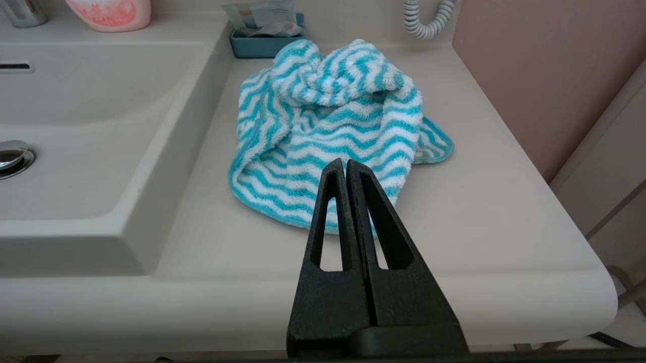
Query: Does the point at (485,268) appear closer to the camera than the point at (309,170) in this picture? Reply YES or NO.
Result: YES
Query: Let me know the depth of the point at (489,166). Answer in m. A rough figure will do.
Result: I'd say 0.34 m.
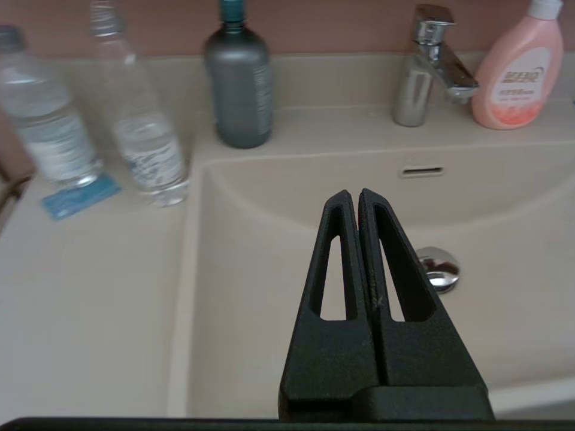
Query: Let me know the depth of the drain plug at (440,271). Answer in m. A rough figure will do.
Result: I'd say 0.49 m.
